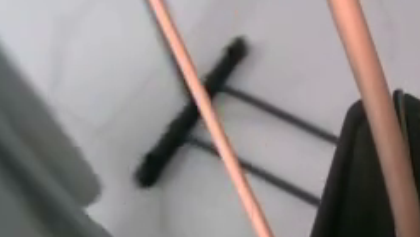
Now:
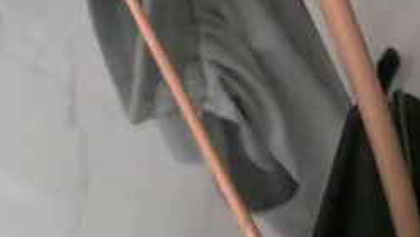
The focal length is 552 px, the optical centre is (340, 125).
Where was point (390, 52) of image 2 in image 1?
[239, 40]
